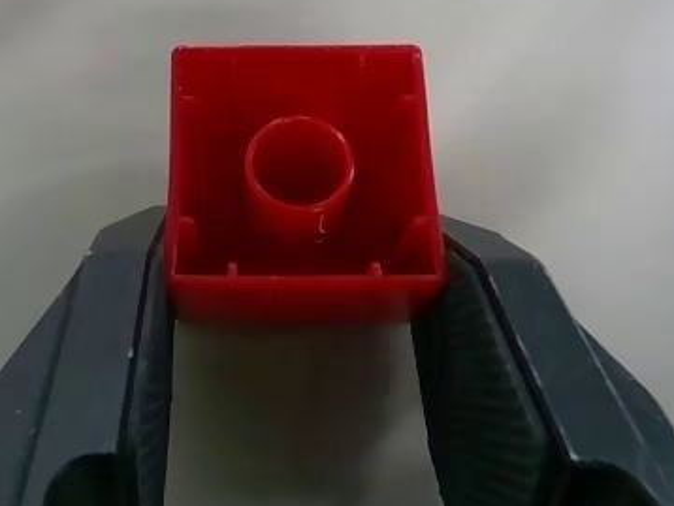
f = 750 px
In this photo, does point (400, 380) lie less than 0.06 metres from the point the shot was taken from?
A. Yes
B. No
B
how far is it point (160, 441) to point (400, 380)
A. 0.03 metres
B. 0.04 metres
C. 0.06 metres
B
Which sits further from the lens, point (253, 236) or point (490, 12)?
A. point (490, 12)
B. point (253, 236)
A
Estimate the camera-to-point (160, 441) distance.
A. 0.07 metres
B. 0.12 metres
A
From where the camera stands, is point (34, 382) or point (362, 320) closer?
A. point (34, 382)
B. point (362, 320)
A
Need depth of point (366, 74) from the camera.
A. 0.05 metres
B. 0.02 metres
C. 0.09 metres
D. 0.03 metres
C
